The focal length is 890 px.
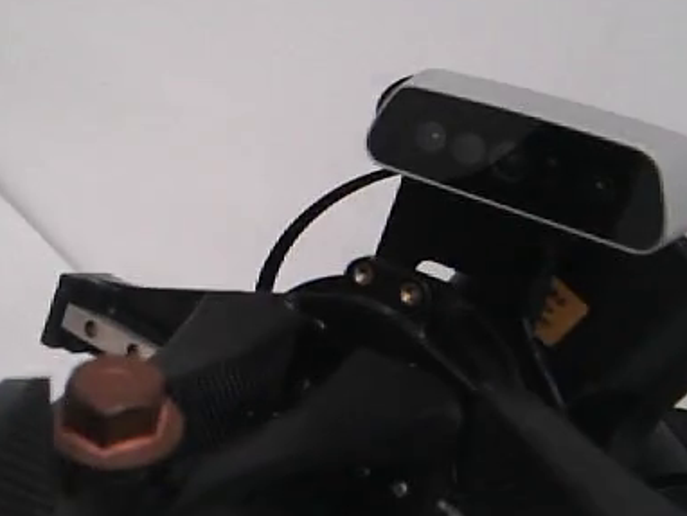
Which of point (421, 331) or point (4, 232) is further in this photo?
point (4, 232)

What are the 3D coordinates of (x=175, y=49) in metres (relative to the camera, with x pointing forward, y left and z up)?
(0.715, 0.138, 0.172)

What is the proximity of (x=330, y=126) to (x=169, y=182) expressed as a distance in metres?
0.147

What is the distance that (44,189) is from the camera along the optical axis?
764 mm

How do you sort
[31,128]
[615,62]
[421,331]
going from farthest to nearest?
[31,128] > [615,62] > [421,331]

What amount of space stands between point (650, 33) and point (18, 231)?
1.731ft

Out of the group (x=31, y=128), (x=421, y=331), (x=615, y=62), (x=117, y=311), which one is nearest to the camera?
(x=421, y=331)

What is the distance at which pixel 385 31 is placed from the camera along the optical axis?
26.94 inches

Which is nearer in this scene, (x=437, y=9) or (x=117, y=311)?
(x=117, y=311)

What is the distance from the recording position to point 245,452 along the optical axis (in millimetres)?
147

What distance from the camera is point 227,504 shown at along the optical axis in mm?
141

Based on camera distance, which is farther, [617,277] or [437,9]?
[437,9]

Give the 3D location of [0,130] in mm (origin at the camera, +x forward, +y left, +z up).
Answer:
(759, 303, 113)

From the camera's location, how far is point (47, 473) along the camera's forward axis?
11.3 cm

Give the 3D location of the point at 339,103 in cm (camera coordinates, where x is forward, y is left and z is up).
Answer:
(70.3, 0.3, 12.3)

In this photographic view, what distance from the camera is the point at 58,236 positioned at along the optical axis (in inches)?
30.40

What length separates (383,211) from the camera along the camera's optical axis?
0.717 meters

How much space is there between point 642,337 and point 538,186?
4.1cm

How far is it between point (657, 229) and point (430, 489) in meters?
0.066

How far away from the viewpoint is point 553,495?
0.311 feet

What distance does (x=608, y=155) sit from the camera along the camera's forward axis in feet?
0.593

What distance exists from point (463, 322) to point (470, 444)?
0.087 m

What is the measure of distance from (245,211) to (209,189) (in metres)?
0.036
